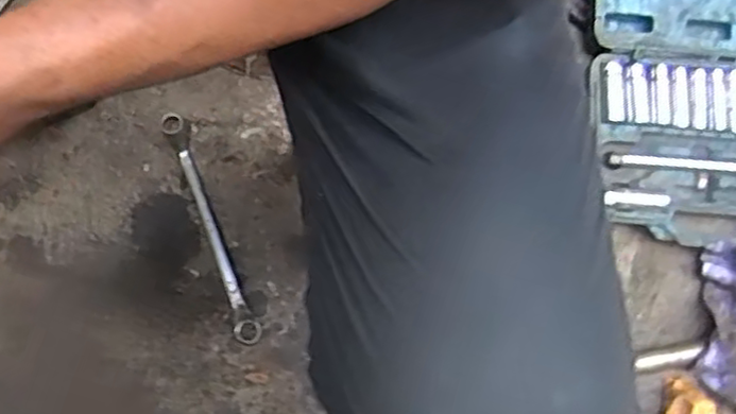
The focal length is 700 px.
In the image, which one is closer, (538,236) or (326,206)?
(538,236)

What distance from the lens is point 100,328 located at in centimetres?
67.9

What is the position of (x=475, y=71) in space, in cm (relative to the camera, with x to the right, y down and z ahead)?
(4.6, -6.1, 32.6)

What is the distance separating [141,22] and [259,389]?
0.50 m

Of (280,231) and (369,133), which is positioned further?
(280,231)

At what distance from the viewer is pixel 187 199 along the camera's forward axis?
712mm

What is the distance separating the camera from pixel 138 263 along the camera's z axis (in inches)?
27.35

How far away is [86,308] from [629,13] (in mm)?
638

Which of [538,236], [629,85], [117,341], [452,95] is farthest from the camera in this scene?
[629,85]

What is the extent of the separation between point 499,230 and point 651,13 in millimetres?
591

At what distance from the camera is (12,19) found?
0.822ft

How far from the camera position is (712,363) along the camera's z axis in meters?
0.72

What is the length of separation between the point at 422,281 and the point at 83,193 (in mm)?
524

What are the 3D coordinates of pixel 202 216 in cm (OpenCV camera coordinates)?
(-17.1, 0.9, 70.2)

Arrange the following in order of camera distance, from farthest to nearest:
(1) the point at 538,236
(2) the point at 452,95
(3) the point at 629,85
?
(3) the point at 629,85 → (2) the point at 452,95 → (1) the point at 538,236

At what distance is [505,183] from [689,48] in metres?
0.57

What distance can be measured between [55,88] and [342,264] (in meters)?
0.14

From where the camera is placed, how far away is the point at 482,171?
300mm

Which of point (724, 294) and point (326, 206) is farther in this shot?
point (724, 294)

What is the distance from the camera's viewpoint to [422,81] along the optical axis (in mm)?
332

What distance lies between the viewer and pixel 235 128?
731mm

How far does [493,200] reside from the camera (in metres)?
0.29

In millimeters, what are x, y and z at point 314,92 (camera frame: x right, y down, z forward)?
(-29, -60, 366)
